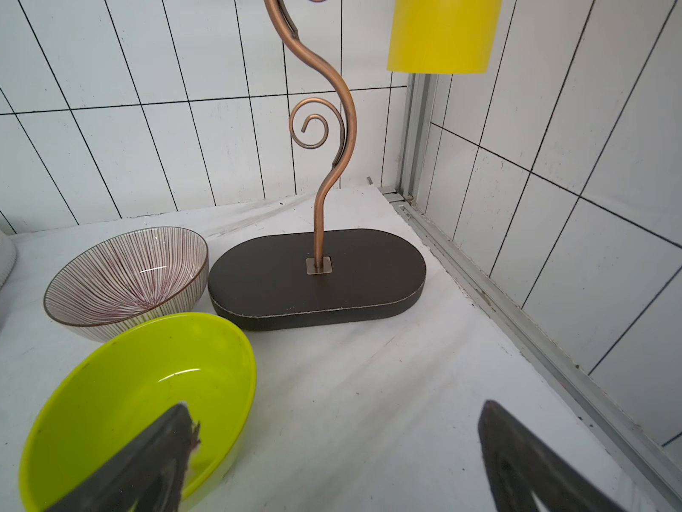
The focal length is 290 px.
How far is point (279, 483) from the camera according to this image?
17.1cm

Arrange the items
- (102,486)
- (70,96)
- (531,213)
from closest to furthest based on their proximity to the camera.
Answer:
1. (102,486)
2. (531,213)
3. (70,96)

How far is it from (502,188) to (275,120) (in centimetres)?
31.4

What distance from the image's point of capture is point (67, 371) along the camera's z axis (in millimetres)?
222

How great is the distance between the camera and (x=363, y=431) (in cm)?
19.5

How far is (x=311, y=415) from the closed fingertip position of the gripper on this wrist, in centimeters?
12.1

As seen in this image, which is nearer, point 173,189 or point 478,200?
point 478,200

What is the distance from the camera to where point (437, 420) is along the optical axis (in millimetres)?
203

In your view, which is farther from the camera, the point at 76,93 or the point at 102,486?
the point at 76,93

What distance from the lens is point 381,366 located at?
0.233 meters

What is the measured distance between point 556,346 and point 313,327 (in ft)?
0.796

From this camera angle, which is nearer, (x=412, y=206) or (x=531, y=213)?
(x=531, y=213)

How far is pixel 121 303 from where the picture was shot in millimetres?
251

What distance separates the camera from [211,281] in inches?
10.77

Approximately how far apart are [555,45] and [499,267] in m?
0.209

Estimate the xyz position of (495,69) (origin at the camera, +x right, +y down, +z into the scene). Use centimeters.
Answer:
(17.3, -19.4, 32.5)

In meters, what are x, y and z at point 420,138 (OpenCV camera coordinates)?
(0.126, -0.174, 0.460)

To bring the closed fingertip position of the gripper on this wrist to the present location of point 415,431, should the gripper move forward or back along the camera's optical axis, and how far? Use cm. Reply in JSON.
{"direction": "forward", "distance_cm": 10.2}

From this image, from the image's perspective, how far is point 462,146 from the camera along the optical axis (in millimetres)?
385

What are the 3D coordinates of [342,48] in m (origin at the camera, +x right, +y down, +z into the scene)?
(0.001, -0.264, 0.391)

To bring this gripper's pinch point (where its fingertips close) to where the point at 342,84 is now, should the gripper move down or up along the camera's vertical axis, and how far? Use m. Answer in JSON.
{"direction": "up", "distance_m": 0.160}

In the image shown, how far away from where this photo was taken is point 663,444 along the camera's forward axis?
0.224 meters

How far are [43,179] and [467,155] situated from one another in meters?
0.563

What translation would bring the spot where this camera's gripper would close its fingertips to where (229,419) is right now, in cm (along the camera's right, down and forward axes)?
(-7.0, 4.7, 8.7)

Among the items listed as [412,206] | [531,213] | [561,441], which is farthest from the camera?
[412,206]

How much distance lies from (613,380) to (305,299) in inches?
10.67

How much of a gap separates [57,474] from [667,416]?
395 millimetres
